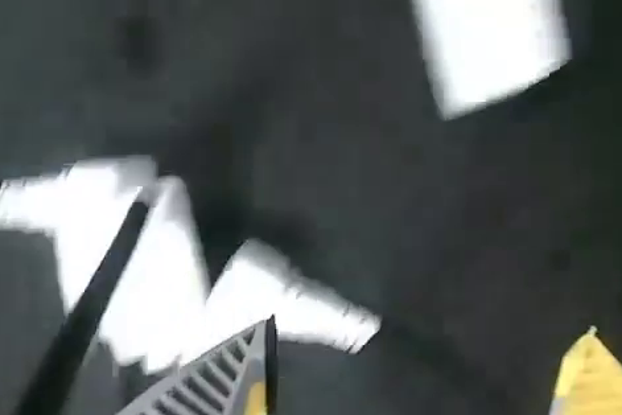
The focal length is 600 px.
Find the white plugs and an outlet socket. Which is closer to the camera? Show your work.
White plugs: pixel (172, 276), depth: about 22.6 cm
Outlet socket: pixel (489, 24), depth: about 19.2 cm
Comparison: 19.2 < 22.6
Answer: outlet socket
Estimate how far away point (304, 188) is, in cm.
22.6
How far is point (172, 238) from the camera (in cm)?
22.5
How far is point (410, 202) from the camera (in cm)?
22.2
